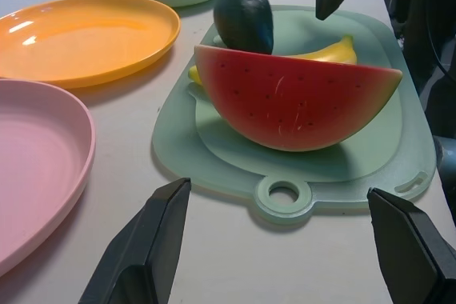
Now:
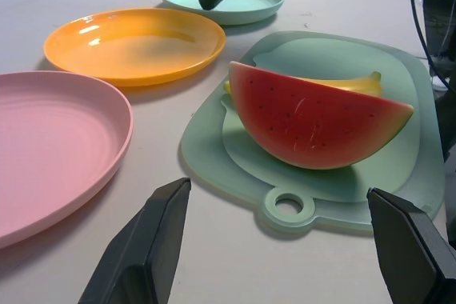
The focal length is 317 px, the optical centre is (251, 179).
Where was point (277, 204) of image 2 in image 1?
[270, 194]
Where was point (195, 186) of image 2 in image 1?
hidden
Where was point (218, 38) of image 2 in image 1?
[171, 22]
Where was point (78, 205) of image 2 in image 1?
[47, 233]
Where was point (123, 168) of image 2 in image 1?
[92, 180]
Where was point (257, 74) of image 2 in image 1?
[228, 55]
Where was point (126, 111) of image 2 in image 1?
[84, 116]
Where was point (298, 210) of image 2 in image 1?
[294, 198]
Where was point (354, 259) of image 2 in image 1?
[361, 241]
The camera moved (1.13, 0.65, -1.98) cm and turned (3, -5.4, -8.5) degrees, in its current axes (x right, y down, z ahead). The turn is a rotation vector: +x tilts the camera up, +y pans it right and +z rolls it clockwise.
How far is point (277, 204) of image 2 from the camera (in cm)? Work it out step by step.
Same point in image 1: (270, 194)
Lens distortion: small
With the camera's turn undone = (270, 194) rotated by (-3, 5.4, 8.5) degrees = (297, 216)
Disparity in x = 297 − 277 = 20 px
Pixels from centre = 297 − 251 = 46 px
Depth = (focal length × move right − pixels from centre × move ahead) ÷ disparity = (317 × 1.13 − 46 × (-1.98)) ÷ 20 = (358.21 − (-91.08)) ÷ 20 = 449.29 ÷ 20 = 22.5 cm
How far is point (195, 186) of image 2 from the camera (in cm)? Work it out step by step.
Same point in image 1: hidden, so can't triangulate
Depth ≈ 24.3 cm
